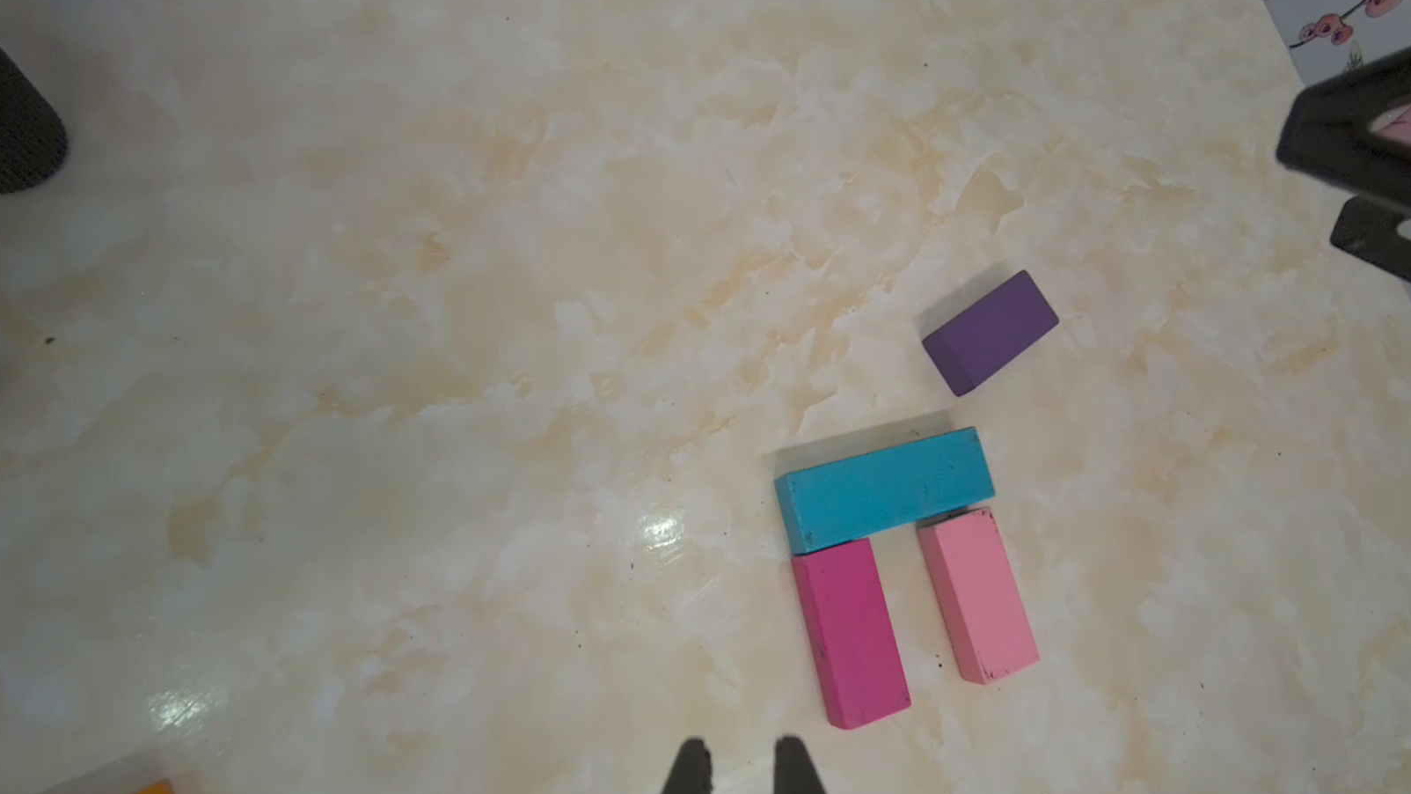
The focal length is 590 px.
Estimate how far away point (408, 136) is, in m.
0.23
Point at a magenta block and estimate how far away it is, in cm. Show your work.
Pixel: (850, 633)
Opposite edges: (812, 645), (891, 625)
Size in pixels = √((891 - 812)² + (645 - 625)²) = 81 px
Real size ≈ 3.1 cm
Distance = focal length × real size / size in pixels = 590 × 3.1 / 81 = 22.6 cm
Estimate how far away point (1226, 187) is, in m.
0.35
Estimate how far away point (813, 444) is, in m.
0.25
